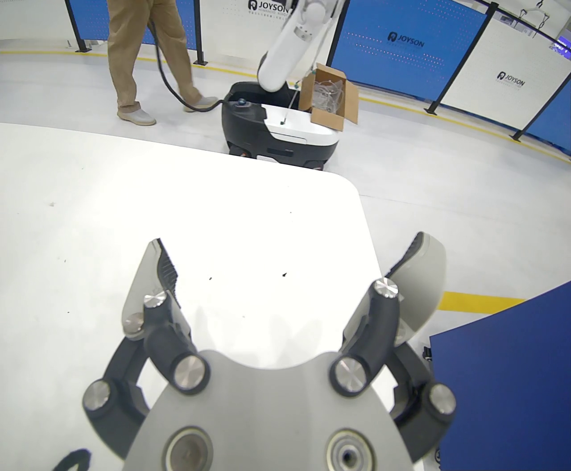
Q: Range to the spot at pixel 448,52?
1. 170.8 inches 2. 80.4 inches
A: 2.
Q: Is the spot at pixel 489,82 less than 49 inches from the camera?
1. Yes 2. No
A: 2.
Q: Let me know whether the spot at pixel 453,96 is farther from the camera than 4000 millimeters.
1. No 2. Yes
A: 1.
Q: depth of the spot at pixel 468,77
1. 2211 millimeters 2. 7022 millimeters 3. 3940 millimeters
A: 1.
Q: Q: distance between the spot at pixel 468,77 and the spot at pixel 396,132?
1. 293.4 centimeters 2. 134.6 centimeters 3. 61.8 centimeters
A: 2.
